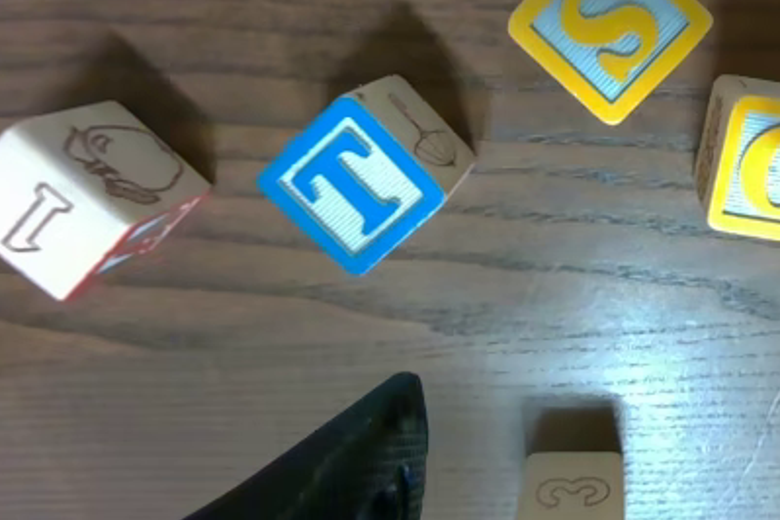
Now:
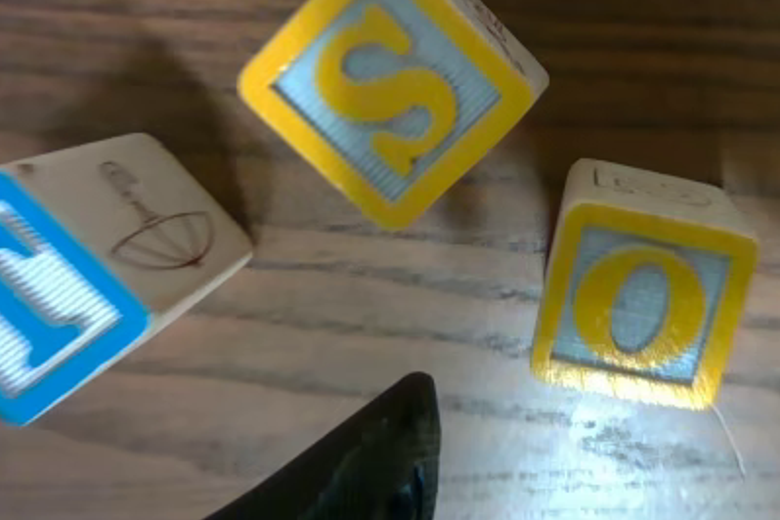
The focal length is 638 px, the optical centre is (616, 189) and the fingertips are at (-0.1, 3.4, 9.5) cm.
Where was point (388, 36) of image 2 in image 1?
out of view
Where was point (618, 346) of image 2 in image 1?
[771, 203]
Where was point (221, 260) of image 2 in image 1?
[463, 165]
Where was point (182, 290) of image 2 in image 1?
[452, 180]
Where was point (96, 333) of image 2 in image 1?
[406, 209]
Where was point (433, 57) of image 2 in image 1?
out of view
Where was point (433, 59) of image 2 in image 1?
out of view
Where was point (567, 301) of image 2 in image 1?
[734, 170]
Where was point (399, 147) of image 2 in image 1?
[618, 63]
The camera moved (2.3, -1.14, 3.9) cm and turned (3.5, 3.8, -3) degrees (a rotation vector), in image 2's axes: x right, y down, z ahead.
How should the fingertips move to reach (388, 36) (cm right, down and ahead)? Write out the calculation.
Match in image 1: out of view, so can't triangulate
Depth by eye ≈ 8.4 cm
Right of the camera = (x − centre x) × depth ÷ focal length = (388 − 616) × 8.4 ÷ 638 = -3.0 cm
Down from the camera = (y − centre y) × depth ÷ focal length = (36 − 189) × 8.4 ÷ 638 = -2.0 cm
From the fingertips = (right, down, depth) − fingertips = (-3.0, -2.0, 8.4) − (-0.1, 3.4, 9.5) = (-2.9, -5.4, -1.1) cm
If I closed now, would that point be between the fingertips? no
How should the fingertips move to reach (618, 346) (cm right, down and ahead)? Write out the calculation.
Match in image 1: (771, 203)
Lens distortion: small
Without the rotation = (771, 203) rotated by (-3.5, -3.8, 3) degrees = (725, 249)
Disparity in x = 725 − 618 = 107 px
Pixels from centre = 725 − 616 = 109 px
Depth = (focal length × move right − pixels from centre × move ahead) ÷ disparity = (638 × 2.3 − 109 × 3.9) ÷ 107 = (1467.4 − 425.1) ÷ 107 = 1042.3 ÷ 107 = 9.7 cm
Right of the camera = (x − centre x) × depth ÷ focal length = (618 − 616) × 9.7 ÷ 638 = 0.0 cm
Down from the camera = (y − centre y) × depth ÷ focal length = (346 − 189) × 9.7 ÷ 638 = 2.4 cm
From the fingertips = (right, down, depth) − fingertips = (0.0, 2.4, 9.7) − (-0.1, 3.4, 9.5) = (0.1, -1.0, 0.2) cm
If I closed now, would that point be between the fingertips? maybe
